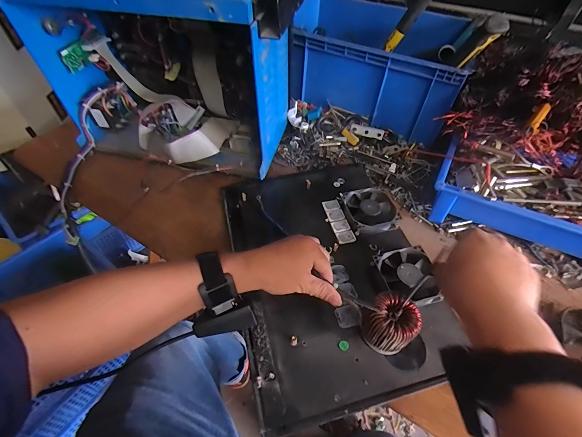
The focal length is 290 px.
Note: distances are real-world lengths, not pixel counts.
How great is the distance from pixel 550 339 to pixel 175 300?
317mm

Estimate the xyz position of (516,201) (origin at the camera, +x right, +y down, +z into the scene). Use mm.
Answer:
(355, -26, 462)

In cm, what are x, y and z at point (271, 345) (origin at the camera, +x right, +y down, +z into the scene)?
(-2.5, 16.2, 37.2)

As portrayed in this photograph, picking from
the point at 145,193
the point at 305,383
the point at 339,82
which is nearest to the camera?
the point at 305,383

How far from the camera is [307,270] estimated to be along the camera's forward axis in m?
0.34

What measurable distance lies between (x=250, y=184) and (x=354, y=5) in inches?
25.50

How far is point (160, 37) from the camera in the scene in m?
0.51

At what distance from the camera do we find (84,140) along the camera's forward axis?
58.2 cm

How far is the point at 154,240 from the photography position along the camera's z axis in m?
0.49

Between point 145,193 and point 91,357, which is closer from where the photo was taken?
point 91,357

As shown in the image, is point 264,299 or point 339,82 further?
point 339,82

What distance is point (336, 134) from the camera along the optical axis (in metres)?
0.65

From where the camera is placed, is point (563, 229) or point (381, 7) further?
point (381, 7)

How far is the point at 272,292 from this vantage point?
335 millimetres

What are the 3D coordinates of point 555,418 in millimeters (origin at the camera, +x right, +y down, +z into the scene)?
(160, 121, 177)

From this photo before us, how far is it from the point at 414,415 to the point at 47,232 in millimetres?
1082

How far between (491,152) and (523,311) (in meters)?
0.38

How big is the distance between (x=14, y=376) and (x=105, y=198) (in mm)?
362

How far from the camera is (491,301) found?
23.9 centimetres

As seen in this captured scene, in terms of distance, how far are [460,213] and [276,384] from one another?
1.309 feet

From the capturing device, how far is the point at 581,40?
695mm

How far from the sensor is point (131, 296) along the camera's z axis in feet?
0.88

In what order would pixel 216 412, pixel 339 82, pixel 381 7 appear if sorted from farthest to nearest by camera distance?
pixel 381 7 → pixel 339 82 → pixel 216 412
